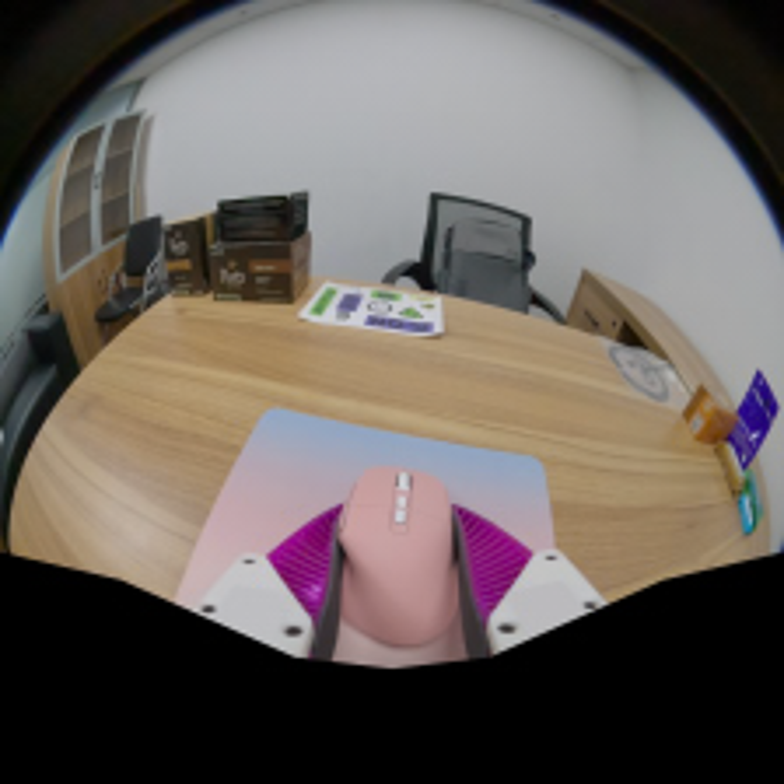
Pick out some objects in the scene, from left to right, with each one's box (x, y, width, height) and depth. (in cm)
1. brown cardboard box: [164, 214, 50, 84], 38.6 cm
2. pink blue mouse pad: [175, 410, 378, 255], 23.2 cm
3. brown cardboard box: [210, 231, 102, 73], 41.3 cm
4. black box: [217, 192, 91, 50], 36.7 cm
5. sticker sheet: [301, 284, 143, 52], 45.3 cm
6. black mesh office chair: [382, 192, 182, 130], 97.0 cm

